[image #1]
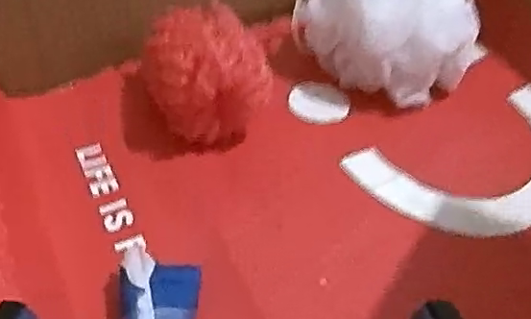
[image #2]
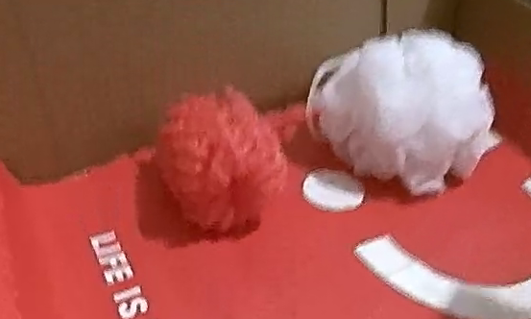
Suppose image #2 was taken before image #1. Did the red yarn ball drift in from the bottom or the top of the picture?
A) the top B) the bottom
B) the bottom
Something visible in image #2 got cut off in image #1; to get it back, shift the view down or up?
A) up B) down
A) up
